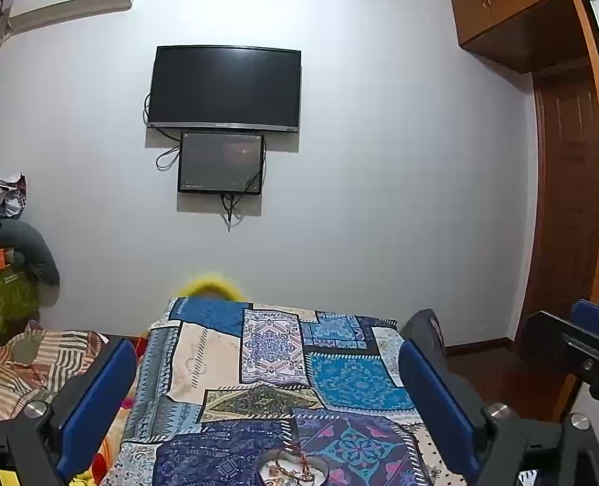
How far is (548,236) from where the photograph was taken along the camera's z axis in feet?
5.729

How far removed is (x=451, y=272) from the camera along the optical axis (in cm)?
187.8

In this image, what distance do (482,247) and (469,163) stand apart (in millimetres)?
531

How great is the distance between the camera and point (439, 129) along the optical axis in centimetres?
173.2

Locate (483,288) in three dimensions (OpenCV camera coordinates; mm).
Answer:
(1236, 296, 1954)

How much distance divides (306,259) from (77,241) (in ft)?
3.988

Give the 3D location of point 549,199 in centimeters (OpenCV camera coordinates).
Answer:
(167.5, -29.2, 172.3)

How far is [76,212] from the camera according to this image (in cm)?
142.0

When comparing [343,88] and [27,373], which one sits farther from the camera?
[343,88]

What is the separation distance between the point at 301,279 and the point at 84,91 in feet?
5.061

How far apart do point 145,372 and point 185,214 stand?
1017 millimetres

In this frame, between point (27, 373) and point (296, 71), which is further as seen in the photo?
point (296, 71)

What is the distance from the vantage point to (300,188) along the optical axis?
64.16 inches

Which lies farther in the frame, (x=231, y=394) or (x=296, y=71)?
(x=296, y=71)

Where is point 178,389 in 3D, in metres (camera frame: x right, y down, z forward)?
(-0.244, 0.303, 0.600)

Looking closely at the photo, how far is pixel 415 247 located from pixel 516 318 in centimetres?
110.2

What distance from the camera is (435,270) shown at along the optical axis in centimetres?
185.0

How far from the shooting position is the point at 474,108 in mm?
1765

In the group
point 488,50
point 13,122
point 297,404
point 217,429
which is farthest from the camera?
point 488,50

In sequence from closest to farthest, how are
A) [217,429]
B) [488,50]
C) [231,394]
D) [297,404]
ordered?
[217,429]
[297,404]
[231,394]
[488,50]

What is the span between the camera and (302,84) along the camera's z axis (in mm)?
1557

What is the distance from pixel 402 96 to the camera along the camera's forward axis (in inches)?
65.45

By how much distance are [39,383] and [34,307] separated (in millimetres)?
909
